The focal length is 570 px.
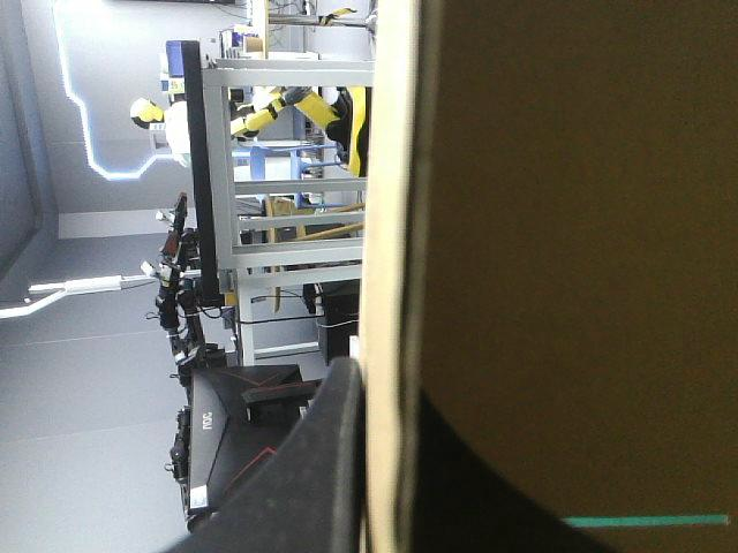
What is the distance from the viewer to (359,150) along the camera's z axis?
10.647 feet

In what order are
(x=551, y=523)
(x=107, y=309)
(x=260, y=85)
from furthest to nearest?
(x=107, y=309)
(x=260, y=85)
(x=551, y=523)

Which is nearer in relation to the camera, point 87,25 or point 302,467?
point 302,467

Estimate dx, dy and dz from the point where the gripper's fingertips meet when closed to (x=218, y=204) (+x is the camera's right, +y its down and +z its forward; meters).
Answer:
(-0.414, -0.155, 1.493)

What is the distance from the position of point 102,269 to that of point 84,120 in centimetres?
133.4

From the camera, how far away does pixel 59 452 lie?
2.455 metres

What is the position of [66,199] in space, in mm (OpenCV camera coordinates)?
(-2580, -418, 4981)

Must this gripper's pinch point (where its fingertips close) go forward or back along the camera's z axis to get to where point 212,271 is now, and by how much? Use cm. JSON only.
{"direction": "forward", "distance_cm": 155.6}

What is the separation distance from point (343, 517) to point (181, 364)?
205.6 centimetres

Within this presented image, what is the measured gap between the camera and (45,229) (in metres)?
4.804

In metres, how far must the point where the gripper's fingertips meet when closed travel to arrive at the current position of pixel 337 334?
2.208

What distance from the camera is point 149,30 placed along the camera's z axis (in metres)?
4.753

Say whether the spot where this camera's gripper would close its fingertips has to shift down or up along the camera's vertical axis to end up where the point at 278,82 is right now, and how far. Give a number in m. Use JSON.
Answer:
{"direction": "up", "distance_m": 0.490}

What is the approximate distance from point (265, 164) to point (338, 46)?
3.236 ft

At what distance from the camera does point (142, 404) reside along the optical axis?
106.83 inches

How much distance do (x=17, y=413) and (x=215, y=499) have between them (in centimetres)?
174.0

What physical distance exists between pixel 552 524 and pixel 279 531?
0.029 m

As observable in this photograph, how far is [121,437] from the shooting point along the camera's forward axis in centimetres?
253.1

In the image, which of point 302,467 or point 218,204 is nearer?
point 302,467

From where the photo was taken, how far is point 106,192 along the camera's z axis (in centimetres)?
504.8

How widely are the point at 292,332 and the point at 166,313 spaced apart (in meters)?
0.732

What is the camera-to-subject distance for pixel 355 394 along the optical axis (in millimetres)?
98

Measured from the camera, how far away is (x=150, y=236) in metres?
5.003

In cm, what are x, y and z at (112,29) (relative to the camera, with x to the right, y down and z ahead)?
(-204.4, -177.9, 467.4)

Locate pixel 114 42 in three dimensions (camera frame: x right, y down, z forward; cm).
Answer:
(-204.0, -168.8, 470.7)

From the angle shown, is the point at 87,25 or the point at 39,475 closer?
the point at 39,475

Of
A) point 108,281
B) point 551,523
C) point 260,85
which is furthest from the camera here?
point 108,281
